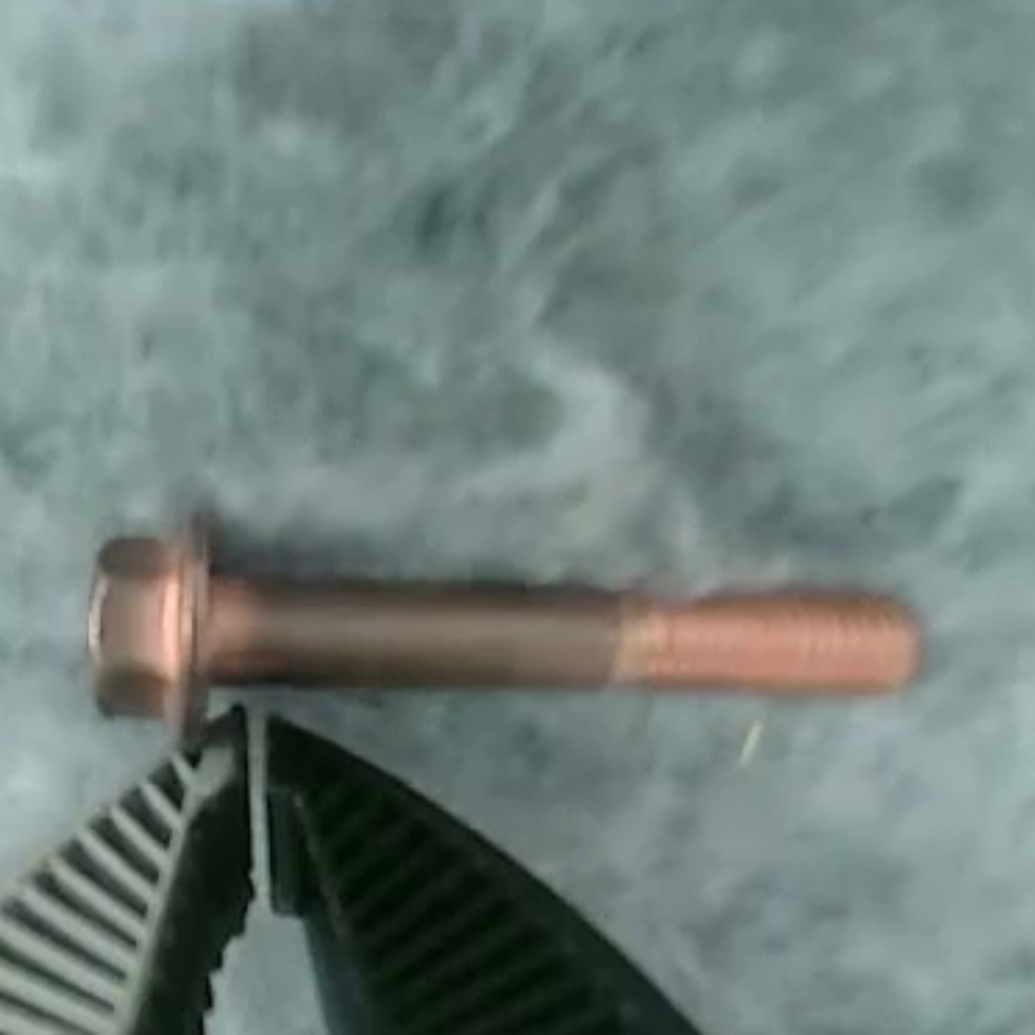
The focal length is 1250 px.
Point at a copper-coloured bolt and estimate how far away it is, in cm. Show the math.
Pixel: (466, 635)
Endpoints: (91, 630), (811, 589)
Apparent size = √((811 - 91)² + (630 - 589)²) = 721 px
Physical size ≈ 6.7 cm
Distance = focal length × physical size / apparent size = 1250 × 6.7 / 721 = 11.6 cm
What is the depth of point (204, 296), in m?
0.10
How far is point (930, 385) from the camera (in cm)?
11.1
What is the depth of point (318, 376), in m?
0.10
